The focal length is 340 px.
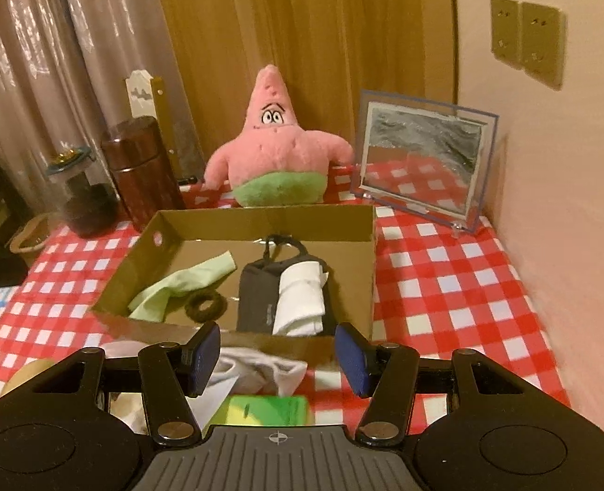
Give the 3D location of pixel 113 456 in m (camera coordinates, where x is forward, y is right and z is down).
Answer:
(0.045, -0.031, 0.036)

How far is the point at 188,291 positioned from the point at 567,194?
484 mm

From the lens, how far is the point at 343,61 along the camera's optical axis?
1.793 ft

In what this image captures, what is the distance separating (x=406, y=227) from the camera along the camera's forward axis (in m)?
0.517

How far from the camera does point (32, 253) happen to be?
155.4cm

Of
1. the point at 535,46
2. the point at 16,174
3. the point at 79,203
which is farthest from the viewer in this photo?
the point at 16,174

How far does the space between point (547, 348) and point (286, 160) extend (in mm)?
438

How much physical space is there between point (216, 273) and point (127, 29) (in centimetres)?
132.4

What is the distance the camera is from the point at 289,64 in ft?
1.810

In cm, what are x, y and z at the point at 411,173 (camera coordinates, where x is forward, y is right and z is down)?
(50.9, 16.8, -11.0)

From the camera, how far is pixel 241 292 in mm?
431

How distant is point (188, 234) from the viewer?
0.552 m

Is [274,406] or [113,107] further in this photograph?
[113,107]

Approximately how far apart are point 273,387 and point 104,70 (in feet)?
5.320

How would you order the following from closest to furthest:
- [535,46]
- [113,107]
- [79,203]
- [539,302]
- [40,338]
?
[535,46] → [539,302] → [40,338] → [79,203] → [113,107]

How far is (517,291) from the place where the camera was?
39.0 centimetres

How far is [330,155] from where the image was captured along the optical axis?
1.817 feet

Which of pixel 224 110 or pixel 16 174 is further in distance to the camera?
pixel 16 174

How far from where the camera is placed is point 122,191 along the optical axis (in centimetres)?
55.5

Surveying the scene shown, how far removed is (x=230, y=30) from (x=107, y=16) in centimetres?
116.0

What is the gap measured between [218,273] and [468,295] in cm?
33.7

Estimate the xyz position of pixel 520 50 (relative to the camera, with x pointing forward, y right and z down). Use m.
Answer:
(0.320, 0.275, -0.239)

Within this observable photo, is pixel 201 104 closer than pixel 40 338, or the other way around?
pixel 40 338
